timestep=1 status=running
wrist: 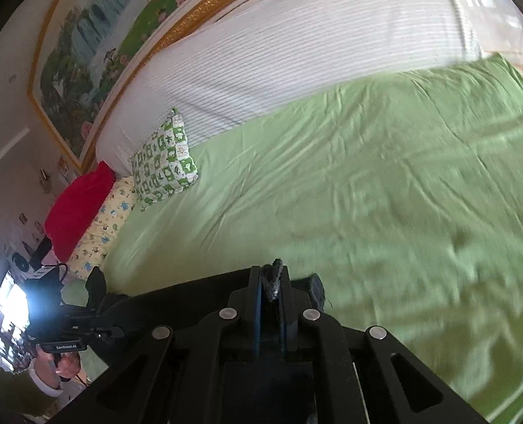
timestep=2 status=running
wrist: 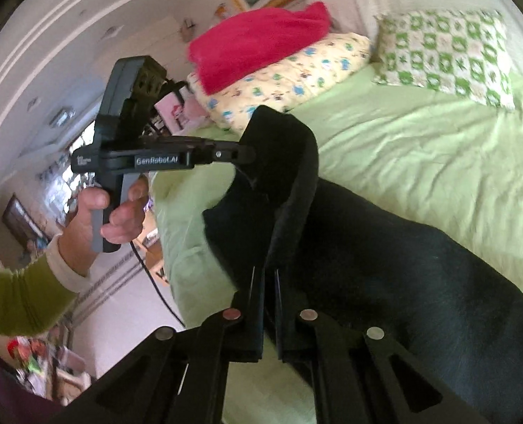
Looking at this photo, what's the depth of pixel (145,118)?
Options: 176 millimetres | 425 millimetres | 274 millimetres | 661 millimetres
176 millimetres
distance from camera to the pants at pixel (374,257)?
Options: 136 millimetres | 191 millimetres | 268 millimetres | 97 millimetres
136 millimetres
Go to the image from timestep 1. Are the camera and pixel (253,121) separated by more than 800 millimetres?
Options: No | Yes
No
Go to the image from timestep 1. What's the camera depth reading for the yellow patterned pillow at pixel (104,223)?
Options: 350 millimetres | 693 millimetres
693 millimetres
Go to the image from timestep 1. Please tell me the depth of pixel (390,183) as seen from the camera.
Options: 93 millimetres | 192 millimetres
192 millimetres
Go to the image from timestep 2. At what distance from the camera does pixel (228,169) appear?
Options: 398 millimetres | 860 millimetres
398 millimetres
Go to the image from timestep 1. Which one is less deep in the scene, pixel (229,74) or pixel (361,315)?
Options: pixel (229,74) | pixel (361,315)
pixel (361,315)
